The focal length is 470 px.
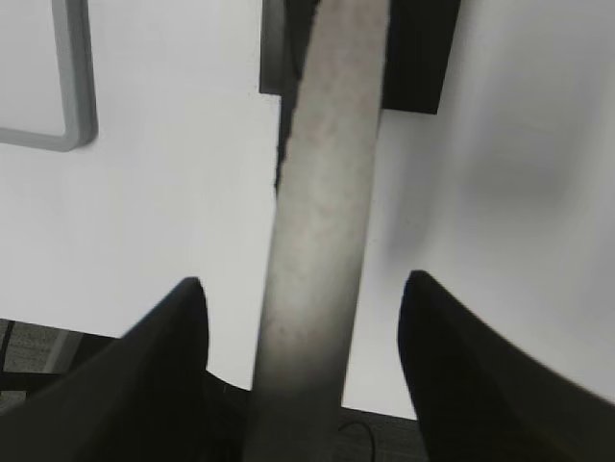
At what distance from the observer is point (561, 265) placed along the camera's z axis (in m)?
0.233

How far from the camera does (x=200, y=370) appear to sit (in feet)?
0.366

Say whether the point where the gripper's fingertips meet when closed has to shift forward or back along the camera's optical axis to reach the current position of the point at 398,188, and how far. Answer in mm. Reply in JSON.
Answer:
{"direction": "forward", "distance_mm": 104}

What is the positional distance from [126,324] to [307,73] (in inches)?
9.97

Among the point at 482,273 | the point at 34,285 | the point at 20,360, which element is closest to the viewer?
the point at 482,273

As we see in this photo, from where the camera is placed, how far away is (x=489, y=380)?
0.074 metres

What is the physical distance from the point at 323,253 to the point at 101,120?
0.602 feet

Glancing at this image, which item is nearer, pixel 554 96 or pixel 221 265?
pixel 554 96

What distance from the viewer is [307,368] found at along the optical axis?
0.088 meters

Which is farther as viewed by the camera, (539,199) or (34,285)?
(34,285)

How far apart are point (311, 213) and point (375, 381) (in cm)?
23.0

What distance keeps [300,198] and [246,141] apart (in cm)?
14.9

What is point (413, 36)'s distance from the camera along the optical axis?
19.0cm

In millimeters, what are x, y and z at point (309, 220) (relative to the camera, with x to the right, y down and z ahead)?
(0, 1, 80)

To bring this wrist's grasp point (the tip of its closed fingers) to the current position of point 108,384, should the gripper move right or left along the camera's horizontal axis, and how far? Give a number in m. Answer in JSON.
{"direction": "left", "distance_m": 0.030}

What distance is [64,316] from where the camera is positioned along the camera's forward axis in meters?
0.287

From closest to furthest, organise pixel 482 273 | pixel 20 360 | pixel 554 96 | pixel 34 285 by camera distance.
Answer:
pixel 554 96 → pixel 482 273 → pixel 34 285 → pixel 20 360

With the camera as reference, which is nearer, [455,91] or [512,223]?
[455,91]

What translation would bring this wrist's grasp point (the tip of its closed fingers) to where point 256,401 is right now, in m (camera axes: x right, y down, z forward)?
(-0.009, 0.012, -0.027)

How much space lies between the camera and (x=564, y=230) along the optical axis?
0.225 metres

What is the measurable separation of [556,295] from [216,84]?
0.197 metres

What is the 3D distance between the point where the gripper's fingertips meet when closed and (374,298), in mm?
141

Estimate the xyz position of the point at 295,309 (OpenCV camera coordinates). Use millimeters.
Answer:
(-3, 17, 85)

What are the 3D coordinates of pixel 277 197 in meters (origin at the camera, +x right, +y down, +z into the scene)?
(-0.006, -0.003, 0.084)

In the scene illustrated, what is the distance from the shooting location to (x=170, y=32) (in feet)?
0.668

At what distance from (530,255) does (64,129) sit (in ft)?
0.762

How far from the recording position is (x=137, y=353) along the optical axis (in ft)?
0.271
